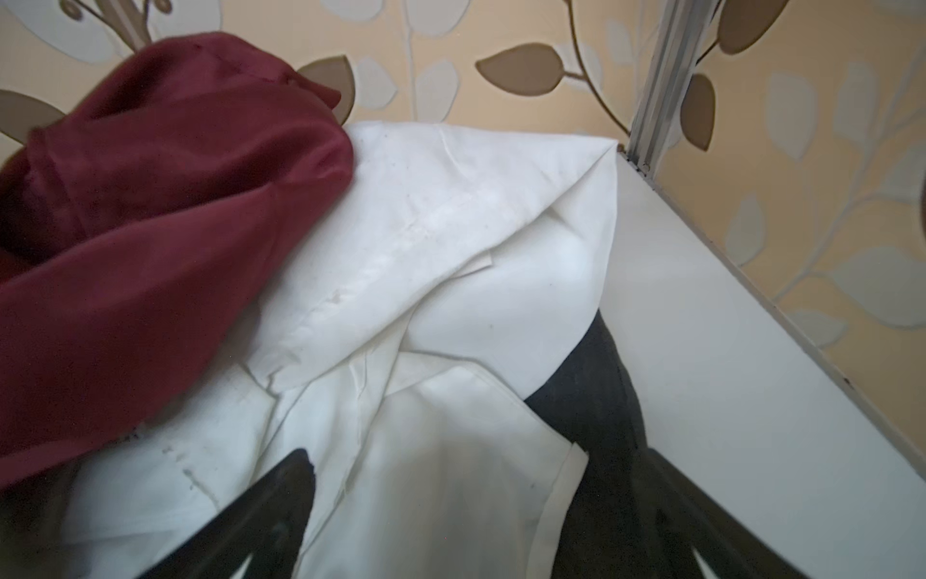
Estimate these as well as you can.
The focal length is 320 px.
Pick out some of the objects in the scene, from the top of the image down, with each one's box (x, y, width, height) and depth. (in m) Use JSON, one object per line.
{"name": "dark red cloth", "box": [0, 33, 353, 454], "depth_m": 0.100}
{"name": "white cloth garment", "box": [57, 123, 560, 455], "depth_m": 0.166}
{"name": "black cloth", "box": [526, 313, 127, 266], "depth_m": 0.184}

